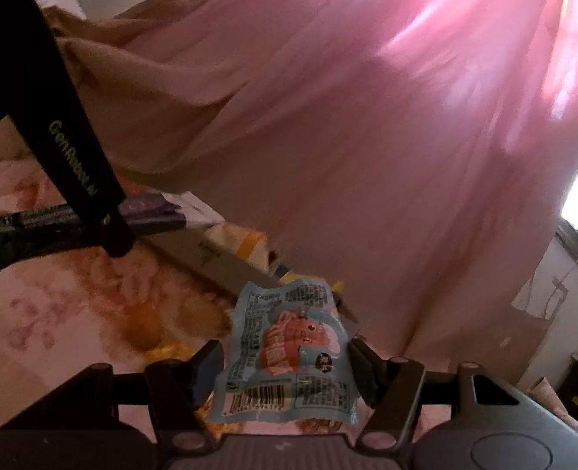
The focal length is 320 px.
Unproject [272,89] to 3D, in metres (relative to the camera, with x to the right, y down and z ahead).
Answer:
(-0.028, -0.258, 0.528)

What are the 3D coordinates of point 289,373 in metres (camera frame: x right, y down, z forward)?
(0.000, 0.052, 0.114)

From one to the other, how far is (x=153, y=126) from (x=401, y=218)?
0.47 meters

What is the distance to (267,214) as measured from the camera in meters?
0.59

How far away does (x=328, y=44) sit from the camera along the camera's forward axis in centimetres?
53.0

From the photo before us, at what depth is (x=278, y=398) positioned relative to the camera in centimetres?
10.6

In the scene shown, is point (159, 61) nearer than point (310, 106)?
Yes

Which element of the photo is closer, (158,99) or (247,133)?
(158,99)

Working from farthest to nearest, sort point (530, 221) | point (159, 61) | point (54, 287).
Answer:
point (530, 221) > point (159, 61) > point (54, 287)

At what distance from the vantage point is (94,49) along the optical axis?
0.35 meters

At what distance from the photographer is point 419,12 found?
0.63 m

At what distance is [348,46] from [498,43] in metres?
0.36

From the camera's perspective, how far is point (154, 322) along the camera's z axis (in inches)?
9.99

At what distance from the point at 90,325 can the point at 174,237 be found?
11.3 cm

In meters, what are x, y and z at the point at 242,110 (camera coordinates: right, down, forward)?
(-0.077, -0.211, 0.511)

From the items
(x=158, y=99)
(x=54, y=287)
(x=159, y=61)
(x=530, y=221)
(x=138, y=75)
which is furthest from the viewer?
(x=530, y=221)

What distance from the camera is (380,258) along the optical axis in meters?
0.60

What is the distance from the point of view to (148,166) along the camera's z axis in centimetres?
49.7

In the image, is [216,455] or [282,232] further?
[282,232]

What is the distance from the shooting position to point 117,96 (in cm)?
42.3

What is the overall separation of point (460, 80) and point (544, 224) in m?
0.36

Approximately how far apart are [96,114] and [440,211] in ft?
2.13

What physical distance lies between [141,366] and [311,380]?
178 mm
